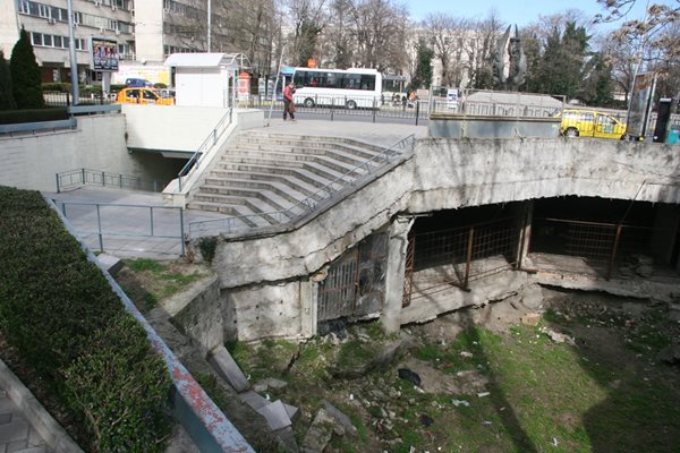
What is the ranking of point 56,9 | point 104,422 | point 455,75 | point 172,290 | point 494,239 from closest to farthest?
point 104,422 < point 172,290 < point 494,239 < point 56,9 < point 455,75

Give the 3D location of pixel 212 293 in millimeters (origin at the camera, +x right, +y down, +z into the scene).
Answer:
(-2046, 1082, 8516)

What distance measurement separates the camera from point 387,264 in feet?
37.6

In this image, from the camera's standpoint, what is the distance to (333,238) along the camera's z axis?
10055 millimetres

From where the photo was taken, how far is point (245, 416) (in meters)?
5.29

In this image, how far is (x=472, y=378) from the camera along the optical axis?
34.4 feet

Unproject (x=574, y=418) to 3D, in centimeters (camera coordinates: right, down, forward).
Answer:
(420, 345, 953)

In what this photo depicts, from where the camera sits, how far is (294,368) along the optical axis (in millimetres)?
9414

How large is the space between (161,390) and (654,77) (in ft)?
36.1

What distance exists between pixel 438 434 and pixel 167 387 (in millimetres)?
5869

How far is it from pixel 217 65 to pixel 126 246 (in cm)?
947

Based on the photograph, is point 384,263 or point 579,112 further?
point 579,112

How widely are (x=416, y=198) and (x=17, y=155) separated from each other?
9.84 metres

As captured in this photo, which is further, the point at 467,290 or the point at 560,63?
the point at 560,63

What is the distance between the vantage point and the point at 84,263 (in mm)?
5836

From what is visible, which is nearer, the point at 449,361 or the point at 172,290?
the point at 172,290

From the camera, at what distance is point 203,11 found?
48.5 metres

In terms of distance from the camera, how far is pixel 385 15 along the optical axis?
5241cm

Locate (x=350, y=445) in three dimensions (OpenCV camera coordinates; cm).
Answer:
(16, 318, 771)

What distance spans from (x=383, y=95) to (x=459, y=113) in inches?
959

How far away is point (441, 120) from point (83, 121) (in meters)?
10.5

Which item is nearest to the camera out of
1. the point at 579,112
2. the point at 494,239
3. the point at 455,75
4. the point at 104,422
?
the point at 104,422

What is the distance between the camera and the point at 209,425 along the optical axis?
387 centimetres
